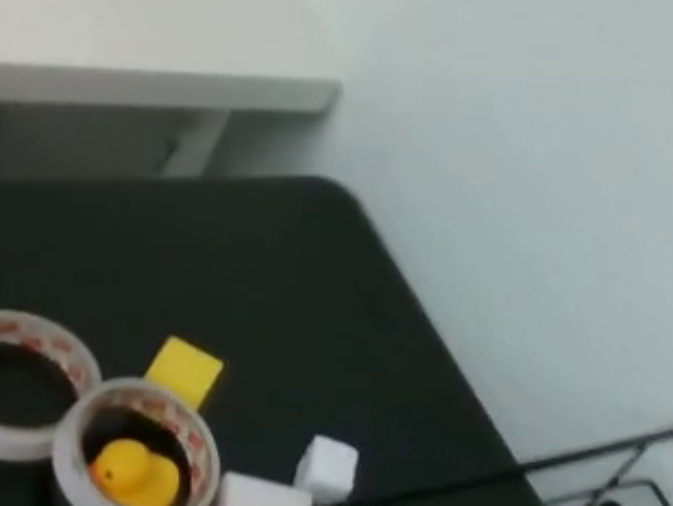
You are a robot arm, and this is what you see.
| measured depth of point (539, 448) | 93 cm |
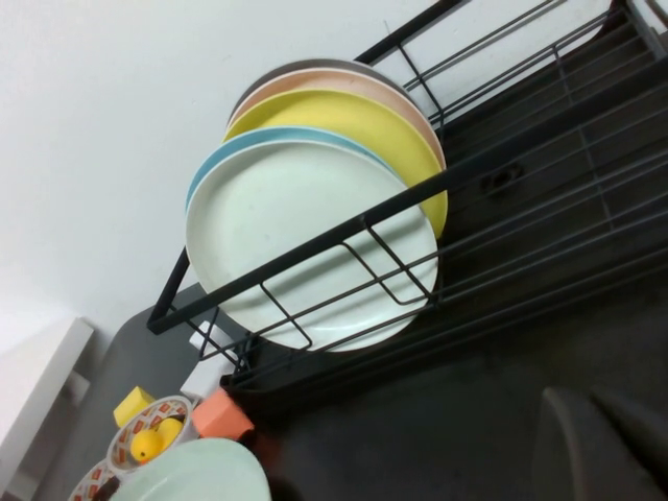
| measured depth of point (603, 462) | 9 cm |
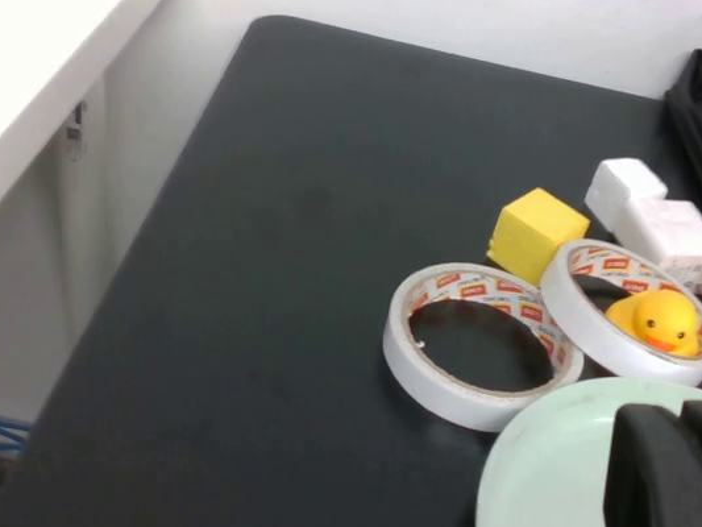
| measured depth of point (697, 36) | 64 cm |
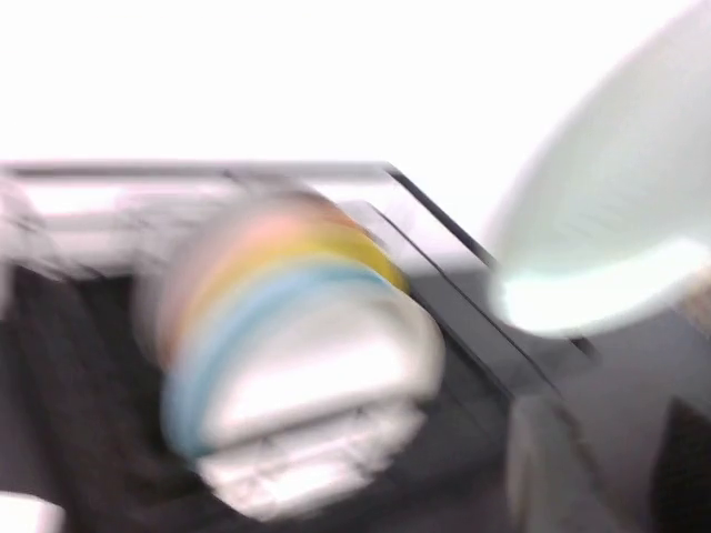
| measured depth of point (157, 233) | 65 cm |
